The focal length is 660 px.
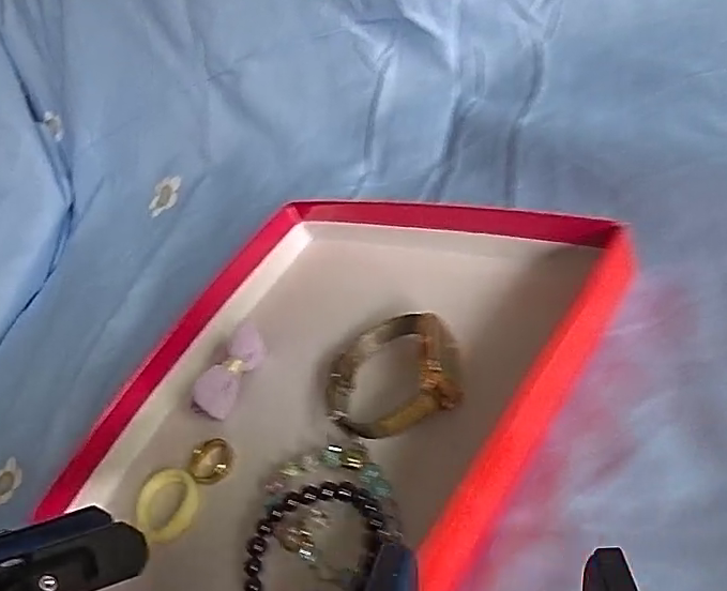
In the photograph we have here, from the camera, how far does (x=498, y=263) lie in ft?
0.96

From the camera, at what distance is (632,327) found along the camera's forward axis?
0.23 meters

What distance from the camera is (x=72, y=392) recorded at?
1.572 ft

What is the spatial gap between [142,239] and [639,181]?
18.41 inches

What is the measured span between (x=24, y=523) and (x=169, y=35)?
0.46 metres

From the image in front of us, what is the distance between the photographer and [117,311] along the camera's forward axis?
1.733ft

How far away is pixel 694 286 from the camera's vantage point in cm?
23.0

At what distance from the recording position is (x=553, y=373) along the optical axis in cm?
21.0

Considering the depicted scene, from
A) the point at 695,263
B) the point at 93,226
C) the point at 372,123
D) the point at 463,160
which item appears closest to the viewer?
the point at 695,263

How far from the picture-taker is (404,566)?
0.10 m

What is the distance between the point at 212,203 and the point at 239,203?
3.8cm

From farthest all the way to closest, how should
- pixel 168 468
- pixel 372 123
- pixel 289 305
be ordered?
1. pixel 372 123
2. pixel 289 305
3. pixel 168 468

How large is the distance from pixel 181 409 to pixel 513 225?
193 millimetres

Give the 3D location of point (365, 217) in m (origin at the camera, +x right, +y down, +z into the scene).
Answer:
(0.001, -0.041, 0.348)

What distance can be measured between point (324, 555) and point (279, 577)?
0.02 metres

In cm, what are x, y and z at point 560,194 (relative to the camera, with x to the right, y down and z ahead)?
(9.6, -5.2, 31.4)

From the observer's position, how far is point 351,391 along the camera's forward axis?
28.2 centimetres

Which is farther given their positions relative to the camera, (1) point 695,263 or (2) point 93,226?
(2) point 93,226

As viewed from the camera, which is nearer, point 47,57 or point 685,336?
point 685,336

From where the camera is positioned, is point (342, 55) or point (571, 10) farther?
point (342, 55)

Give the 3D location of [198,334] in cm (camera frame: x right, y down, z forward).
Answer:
(-9.1, 1.9, 35.3)

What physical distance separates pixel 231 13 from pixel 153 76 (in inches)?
5.28

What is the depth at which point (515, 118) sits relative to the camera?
1.228ft
